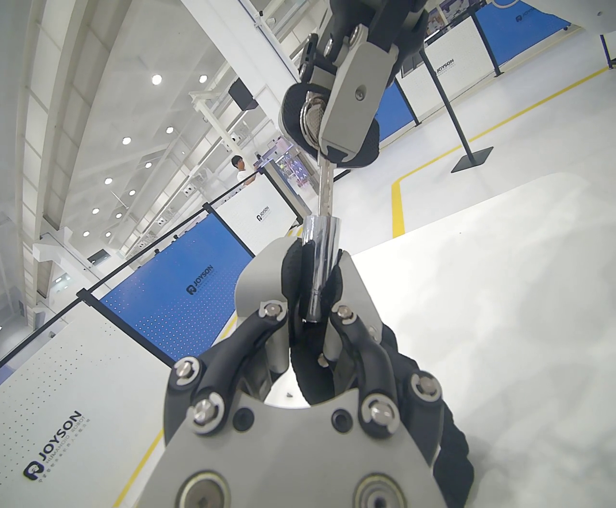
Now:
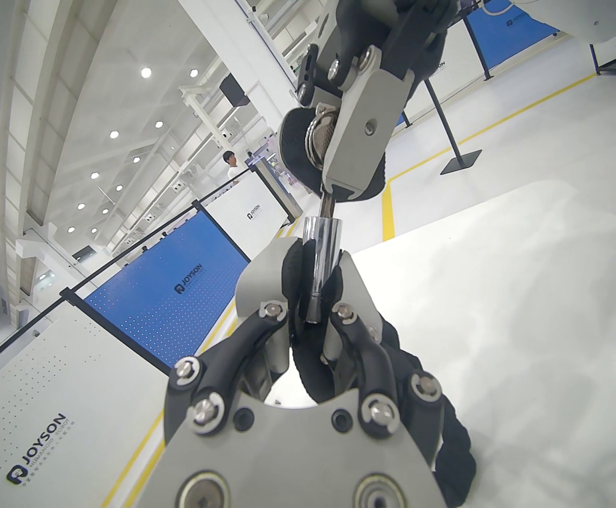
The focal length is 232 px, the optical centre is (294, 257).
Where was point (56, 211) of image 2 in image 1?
[71, 216]
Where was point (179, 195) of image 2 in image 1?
[190, 199]
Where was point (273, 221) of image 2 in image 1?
[282, 222]
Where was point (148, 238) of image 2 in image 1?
[160, 241]
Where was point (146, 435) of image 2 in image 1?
[159, 433]
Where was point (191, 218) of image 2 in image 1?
[201, 220]
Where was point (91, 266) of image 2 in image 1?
[105, 268]
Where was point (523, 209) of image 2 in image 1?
[534, 202]
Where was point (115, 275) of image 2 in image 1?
[129, 277]
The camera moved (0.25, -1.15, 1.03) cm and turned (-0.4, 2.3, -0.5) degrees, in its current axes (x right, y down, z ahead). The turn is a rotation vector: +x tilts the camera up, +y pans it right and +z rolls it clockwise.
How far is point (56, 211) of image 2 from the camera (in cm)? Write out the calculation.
In image 1: (71, 216)
Lens distortion: too large to triangulate
Depth by eye ≈ 548.8 cm
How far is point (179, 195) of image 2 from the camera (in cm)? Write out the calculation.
In image 1: (190, 199)
Lens distortion: small
Corrected for the turn = (190, 199) rotated by (0.4, -2.3, 0.5) degrees = (179, 195)
Disparity in x = 179 - 179 = 0 px, too small to triangulate
Depth by eye ≈ 607.2 cm
